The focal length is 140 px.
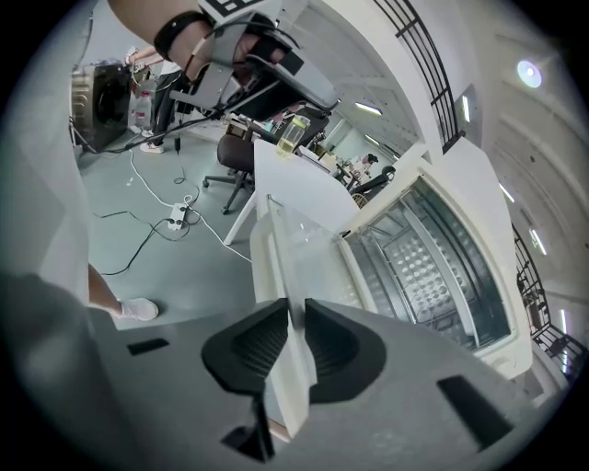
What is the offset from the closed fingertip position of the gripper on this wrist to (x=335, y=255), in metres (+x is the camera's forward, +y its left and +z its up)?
(0.185, -0.094, -0.002)

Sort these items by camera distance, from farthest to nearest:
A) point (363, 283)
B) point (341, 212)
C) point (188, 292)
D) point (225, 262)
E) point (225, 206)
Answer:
point (225, 206) → point (225, 262) → point (188, 292) → point (341, 212) → point (363, 283)

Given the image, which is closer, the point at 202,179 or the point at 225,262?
the point at 225,262

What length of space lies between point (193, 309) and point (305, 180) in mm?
876

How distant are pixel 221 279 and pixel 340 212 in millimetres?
803

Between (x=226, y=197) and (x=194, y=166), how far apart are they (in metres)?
0.566

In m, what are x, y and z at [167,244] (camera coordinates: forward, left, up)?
(0.703, 0.830, -0.093)

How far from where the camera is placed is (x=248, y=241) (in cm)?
108.5

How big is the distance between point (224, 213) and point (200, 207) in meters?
0.207

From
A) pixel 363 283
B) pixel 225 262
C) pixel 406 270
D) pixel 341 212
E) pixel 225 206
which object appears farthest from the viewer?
pixel 225 206

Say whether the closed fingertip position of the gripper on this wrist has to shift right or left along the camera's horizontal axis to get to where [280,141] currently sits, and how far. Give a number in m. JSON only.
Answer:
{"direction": "left", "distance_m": 0.054}

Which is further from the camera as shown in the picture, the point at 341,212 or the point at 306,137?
the point at 306,137

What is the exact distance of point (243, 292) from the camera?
2.720 feet

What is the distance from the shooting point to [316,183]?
0.557 meters

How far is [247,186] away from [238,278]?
0.904 m

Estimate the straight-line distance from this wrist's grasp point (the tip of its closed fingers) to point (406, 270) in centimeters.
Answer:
46.2

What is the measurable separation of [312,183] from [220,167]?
1.443m

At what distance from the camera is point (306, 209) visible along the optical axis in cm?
38.2

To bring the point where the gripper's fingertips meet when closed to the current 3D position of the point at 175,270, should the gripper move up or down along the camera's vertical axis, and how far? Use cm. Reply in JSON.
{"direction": "down", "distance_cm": 19.3}

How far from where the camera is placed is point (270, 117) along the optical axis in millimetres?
148

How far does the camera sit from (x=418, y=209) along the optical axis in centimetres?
29.2

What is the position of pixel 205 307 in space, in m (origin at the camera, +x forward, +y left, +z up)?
(0.647, 0.512, -0.444)

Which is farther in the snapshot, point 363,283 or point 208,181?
point 208,181

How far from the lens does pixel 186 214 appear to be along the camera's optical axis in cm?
89.7

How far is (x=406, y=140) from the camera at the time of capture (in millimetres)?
3103

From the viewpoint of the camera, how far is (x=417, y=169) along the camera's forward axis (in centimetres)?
19.4

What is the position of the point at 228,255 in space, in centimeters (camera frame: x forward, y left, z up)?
(92.2, 47.6, -18.1)
